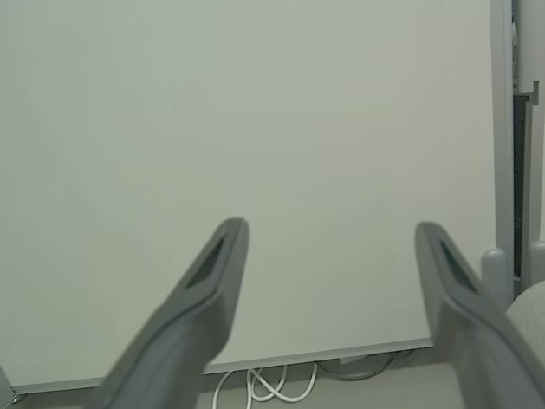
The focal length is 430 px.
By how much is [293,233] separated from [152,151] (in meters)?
0.245

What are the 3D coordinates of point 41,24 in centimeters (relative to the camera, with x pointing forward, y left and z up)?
(62.4, 31.4, 24.6)

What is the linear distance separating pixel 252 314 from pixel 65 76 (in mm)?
462

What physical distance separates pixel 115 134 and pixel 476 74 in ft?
1.734

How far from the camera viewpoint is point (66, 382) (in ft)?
2.804

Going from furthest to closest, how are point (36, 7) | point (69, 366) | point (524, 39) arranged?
point (69, 366) → point (36, 7) → point (524, 39)

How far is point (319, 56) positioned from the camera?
1.909ft

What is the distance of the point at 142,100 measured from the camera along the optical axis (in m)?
0.640

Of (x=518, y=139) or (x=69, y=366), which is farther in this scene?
(x=69, y=366)

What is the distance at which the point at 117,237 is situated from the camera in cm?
72.6

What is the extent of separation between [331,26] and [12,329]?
2.500ft

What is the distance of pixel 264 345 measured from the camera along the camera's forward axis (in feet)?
2.508

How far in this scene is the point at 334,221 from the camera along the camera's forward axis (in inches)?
26.11

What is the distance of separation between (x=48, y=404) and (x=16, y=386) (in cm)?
8.5

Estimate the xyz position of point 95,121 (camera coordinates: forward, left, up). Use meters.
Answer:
(0.662, 0.256, 0.121)

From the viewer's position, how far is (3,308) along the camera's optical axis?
809 mm

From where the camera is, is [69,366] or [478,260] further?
[69,366]

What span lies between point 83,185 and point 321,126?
0.378m

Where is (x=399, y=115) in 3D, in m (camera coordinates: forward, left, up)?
(0.593, -0.182, 0.128)

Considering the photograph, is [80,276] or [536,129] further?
[80,276]

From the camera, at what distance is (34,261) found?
0.764 m

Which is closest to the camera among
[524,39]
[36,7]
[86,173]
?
[524,39]

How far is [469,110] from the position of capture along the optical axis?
576 millimetres
